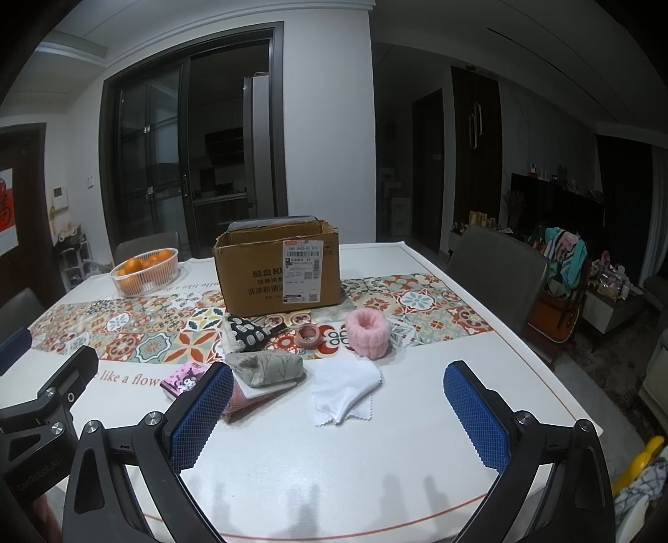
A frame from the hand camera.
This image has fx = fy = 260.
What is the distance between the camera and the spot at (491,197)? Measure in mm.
Around 2434 mm.
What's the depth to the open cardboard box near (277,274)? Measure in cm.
Around 46.4 cm.
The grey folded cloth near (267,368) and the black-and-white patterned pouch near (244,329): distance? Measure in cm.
Around 10.8 cm.
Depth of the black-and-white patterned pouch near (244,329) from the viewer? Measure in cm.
Around 38.3 cm.
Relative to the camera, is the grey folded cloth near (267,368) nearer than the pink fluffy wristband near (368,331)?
Yes.
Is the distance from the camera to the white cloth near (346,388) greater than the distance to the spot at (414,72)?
No.
